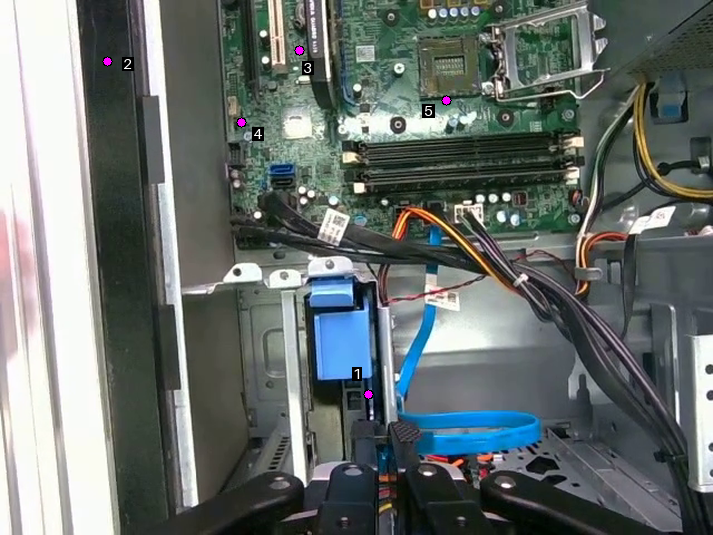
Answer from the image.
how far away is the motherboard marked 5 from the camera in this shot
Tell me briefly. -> Roughly 30.6 centimeters from the viewpoint.
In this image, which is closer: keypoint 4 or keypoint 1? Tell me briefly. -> Should be keypoint 1.
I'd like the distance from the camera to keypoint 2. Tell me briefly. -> 15.4 centimeters.
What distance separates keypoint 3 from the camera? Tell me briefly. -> Depth: 30.4 centimeters.
